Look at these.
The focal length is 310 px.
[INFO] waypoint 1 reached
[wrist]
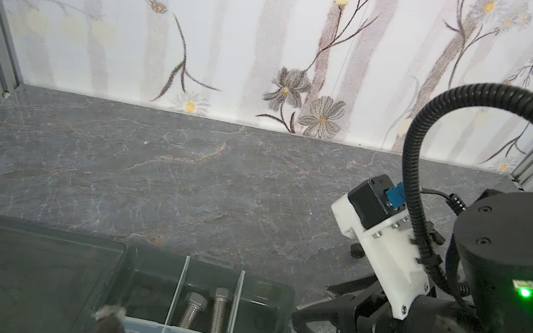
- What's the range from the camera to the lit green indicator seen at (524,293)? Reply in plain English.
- 13.3 centimeters.
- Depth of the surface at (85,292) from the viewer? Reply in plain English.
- I'd estimate 36.0 centimeters.
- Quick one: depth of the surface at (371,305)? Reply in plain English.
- 22.8 centimeters, roughly.
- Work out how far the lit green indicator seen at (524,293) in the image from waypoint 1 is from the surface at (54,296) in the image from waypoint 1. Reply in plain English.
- Somewhere around 41.2 centimeters.
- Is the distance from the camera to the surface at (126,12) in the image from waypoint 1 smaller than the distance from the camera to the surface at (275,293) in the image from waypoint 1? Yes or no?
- No.
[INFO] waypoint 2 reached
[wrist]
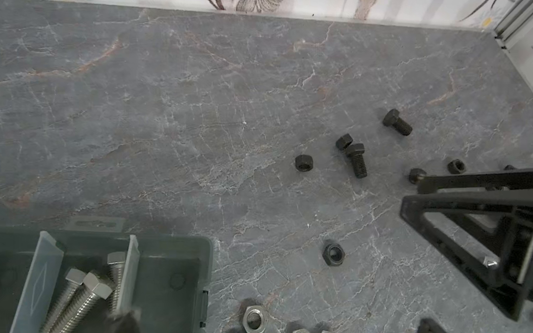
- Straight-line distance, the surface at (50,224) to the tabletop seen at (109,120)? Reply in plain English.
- Around 12.0 centimeters.
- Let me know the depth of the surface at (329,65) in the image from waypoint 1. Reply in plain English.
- 61.4 centimeters or so.
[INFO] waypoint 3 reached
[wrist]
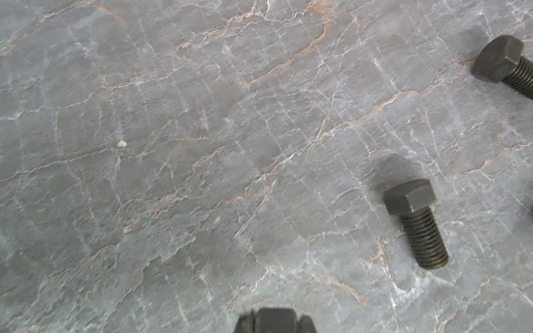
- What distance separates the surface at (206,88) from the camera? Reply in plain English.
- Close to 18.2 centimeters.
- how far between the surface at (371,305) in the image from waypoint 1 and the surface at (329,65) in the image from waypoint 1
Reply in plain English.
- About 48.2 centimeters, straight-line.
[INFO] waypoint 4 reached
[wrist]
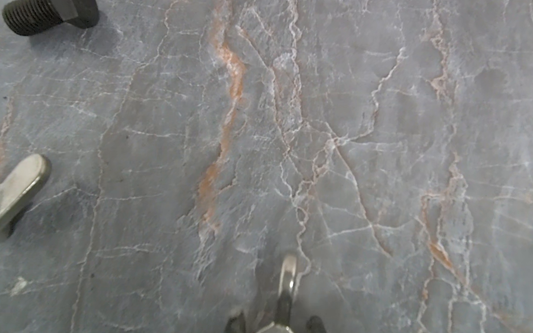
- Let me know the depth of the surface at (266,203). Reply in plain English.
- Approximately 12.0 centimeters.
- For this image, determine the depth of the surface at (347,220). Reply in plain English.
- 11.5 centimeters.
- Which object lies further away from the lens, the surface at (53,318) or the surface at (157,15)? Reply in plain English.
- Looks like the surface at (157,15).
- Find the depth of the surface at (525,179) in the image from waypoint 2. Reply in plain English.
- About 21.4 centimeters from the camera.
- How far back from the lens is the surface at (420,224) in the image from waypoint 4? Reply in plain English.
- Roughly 11.1 centimeters from the viewpoint.
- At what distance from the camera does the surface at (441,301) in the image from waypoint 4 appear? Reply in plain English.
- Close to 10.2 centimeters.
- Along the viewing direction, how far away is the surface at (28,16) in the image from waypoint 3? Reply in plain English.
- I'd estimate 18.7 centimeters.
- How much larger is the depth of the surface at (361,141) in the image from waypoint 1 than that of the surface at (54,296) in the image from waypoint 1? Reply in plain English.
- Something like 38.9 centimeters.
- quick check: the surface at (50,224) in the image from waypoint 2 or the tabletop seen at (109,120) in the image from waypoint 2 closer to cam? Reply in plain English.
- The surface at (50,224) in the image from waypoint 2 is nearer the lens.
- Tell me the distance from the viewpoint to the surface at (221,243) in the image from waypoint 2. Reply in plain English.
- Roughly 33.2 centimeters.
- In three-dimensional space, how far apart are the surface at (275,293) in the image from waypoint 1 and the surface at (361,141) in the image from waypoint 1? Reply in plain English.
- It comes to 46.1 centimeters.
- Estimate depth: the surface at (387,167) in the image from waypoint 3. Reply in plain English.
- Depth: 17.6 centimeters.
